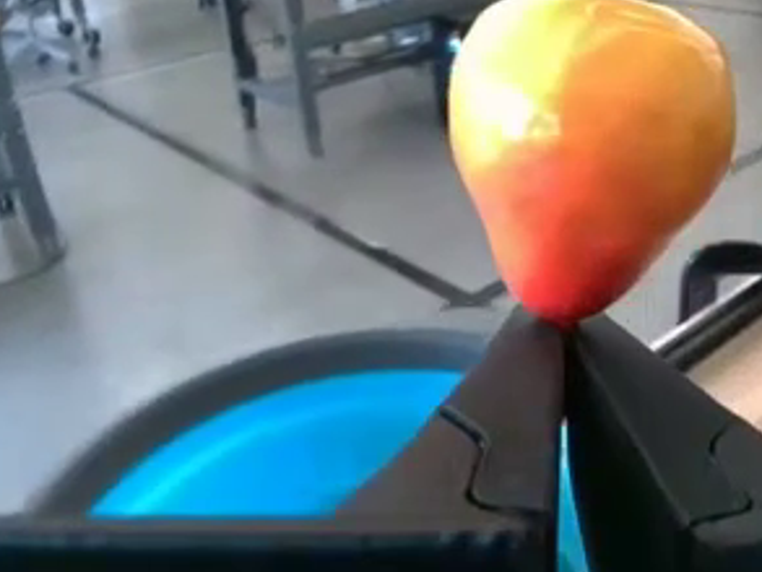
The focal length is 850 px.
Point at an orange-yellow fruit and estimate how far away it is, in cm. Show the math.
Position in the image: (591, 131)
Edge pixels: (470, 195), (730, 65)
Apparent size = √((730 − 470)² + (195 − 65)²) = 291 px
Physical size ≈ 3.3 cm
Distance from the camera = focal length × physical size / apparent size = 850 × 3.3 / 291 = 9.6 cm
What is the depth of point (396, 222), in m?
3.026
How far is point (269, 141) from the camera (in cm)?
387.3
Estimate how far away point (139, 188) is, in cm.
345.2
